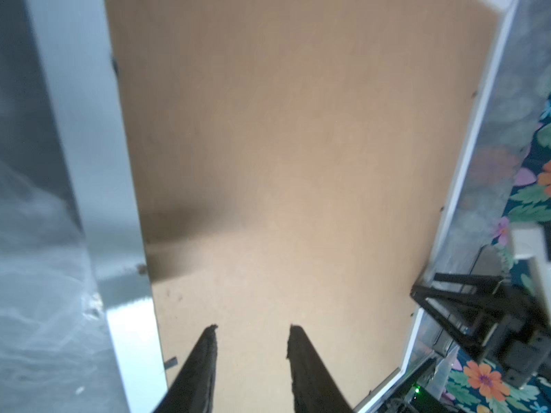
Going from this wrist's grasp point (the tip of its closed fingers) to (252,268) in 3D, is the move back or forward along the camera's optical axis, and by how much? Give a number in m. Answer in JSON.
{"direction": "forward", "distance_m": 0.047}

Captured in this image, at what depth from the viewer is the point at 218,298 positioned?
0.436 ft

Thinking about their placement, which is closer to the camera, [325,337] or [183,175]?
[183,175]

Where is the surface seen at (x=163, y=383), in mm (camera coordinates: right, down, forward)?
(-65, 96, 126)

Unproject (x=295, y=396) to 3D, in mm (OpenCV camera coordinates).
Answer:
(7, 63, 82)

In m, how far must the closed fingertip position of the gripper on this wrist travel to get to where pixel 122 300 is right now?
0.07

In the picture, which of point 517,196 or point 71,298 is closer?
point 71,298

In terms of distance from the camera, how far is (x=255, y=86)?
110mm

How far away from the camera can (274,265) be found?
14.8cm

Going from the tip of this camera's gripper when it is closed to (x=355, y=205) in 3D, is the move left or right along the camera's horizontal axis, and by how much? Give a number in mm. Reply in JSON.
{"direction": "right", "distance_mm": 68}

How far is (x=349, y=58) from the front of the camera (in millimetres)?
137

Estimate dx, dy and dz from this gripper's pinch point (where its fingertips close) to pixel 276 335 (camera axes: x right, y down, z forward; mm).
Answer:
(9, 38, 78)

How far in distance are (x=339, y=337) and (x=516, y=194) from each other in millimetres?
605

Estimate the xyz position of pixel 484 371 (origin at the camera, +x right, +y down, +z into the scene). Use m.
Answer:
(0.548, 0.407, 0.653)

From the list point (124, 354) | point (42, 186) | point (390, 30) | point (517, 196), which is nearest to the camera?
point (42, 186)

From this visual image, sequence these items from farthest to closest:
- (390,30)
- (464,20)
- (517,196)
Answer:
(517,196), (464,20), (390,30)

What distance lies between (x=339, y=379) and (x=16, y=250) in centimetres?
28.9

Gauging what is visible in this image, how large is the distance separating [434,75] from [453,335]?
0.25 m

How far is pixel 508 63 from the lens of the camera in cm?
31.8

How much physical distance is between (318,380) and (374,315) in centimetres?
22.5

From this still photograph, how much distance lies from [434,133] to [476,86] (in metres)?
0.07

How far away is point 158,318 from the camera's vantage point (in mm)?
116

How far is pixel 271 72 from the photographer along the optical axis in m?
0.11

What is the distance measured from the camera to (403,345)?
34.7 cm

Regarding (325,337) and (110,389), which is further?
(325,337)

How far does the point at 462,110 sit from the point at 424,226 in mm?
112

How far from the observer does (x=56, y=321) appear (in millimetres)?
99
